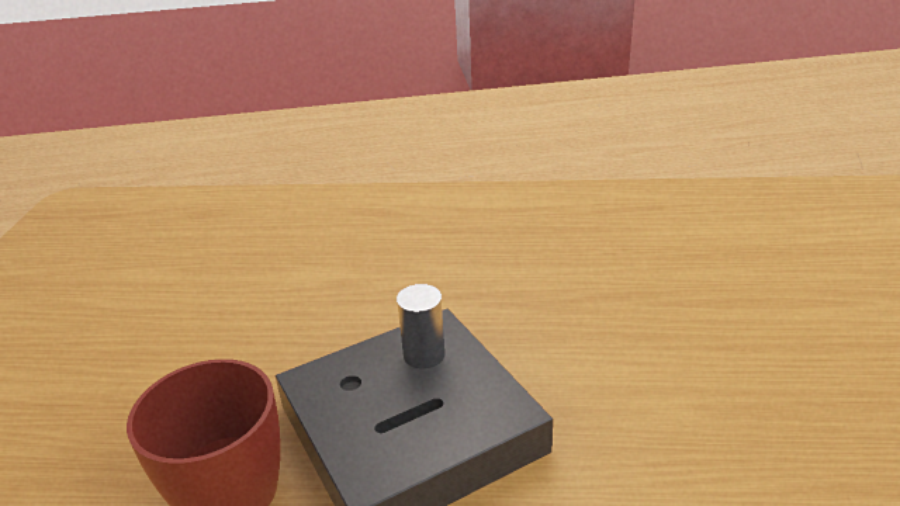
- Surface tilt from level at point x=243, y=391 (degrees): 85
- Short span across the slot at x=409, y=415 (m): 0.005
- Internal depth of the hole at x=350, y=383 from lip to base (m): 0.003
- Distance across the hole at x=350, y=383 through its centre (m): 0.008
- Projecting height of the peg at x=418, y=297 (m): 0.028
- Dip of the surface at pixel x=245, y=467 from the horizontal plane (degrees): 86
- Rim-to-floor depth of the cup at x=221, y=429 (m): 0.033
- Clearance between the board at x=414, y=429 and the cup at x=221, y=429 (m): 0.009
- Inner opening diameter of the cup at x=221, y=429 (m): 0.042
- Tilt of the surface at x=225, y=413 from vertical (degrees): 9
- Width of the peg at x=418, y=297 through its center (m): 0.016
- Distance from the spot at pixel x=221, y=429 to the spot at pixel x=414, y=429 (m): 0.071
